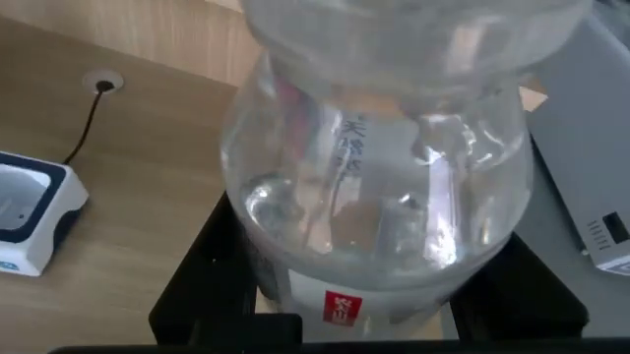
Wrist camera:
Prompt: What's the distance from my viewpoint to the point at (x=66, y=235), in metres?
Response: The point at (x=66, y=235) sits about 0.369 metres away.

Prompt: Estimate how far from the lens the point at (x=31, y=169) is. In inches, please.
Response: Close to 13.9 inches.

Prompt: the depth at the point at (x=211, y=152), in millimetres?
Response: Depth: 485 millimetres.

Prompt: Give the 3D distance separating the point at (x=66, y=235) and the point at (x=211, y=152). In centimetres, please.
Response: Somewhere around 20.3 centimetres.

